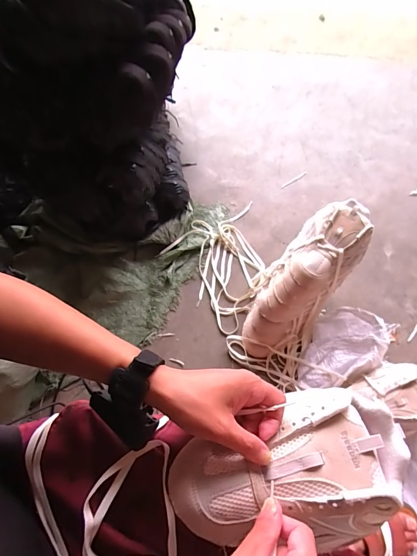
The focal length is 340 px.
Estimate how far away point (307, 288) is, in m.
0.72
